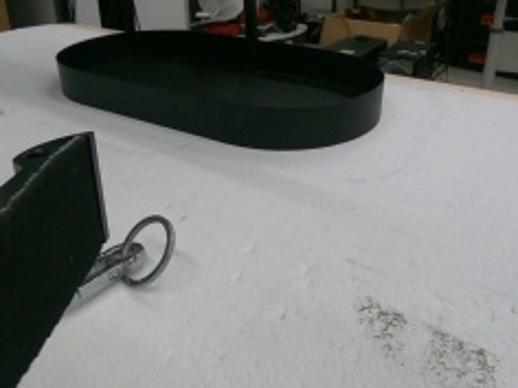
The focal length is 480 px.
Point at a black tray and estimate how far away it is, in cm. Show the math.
Position in the image: (266, 95)
Edges: (60, 69), (378, 109)
Span in the image = sqrt((378 - 60)^2 + (109 - 69)^2) = 321 px
Real span ≈ 25.3 cm
Depth = focal length * real span / span in the image = 480 * 25.3 / 321 = 37.8 cm
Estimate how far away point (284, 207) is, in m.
0.248
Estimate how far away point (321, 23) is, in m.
3.158
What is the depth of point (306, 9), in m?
3.557
